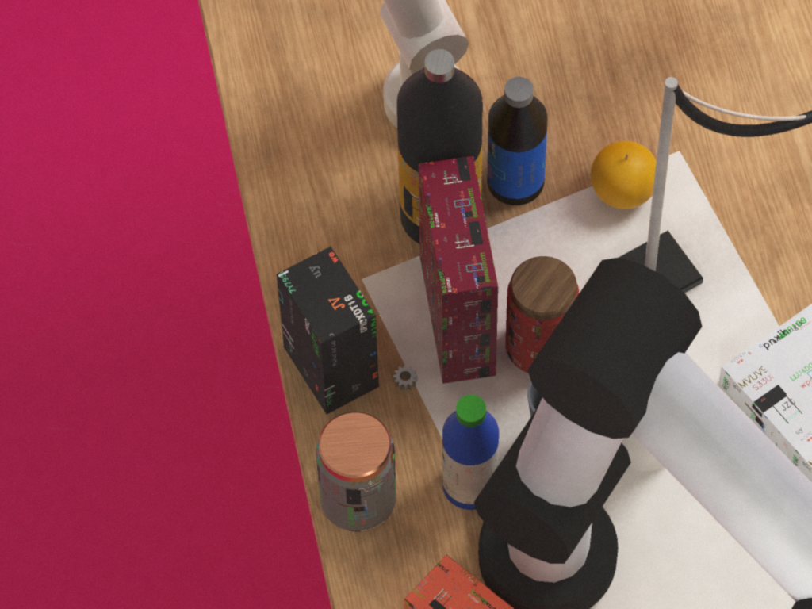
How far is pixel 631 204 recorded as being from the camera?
3.495 metres

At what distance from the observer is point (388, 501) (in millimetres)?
3325

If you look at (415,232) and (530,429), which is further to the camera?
(415,232)

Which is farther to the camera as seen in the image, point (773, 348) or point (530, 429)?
point (773, 348)

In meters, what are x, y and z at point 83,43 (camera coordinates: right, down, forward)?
(-0.464, -0.376, 4.689)

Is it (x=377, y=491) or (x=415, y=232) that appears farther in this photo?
(x=415, y=232)

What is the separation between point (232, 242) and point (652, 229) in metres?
1.256

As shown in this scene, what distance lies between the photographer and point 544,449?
9.915ft

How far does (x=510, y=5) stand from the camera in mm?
3655

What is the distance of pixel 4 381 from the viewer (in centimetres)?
443.9

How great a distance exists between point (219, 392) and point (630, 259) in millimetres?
1077

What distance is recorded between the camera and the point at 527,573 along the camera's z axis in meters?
3.291

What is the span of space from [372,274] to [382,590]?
36.6 centimetres

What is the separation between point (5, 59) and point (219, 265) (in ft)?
1.520

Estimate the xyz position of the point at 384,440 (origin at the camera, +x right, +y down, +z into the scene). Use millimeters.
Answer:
(-21, 136, 3259)

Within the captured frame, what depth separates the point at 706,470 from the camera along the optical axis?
283.4 centimetres

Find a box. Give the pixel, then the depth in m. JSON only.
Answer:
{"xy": [457, 269], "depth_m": 3.270}

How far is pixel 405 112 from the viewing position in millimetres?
3310
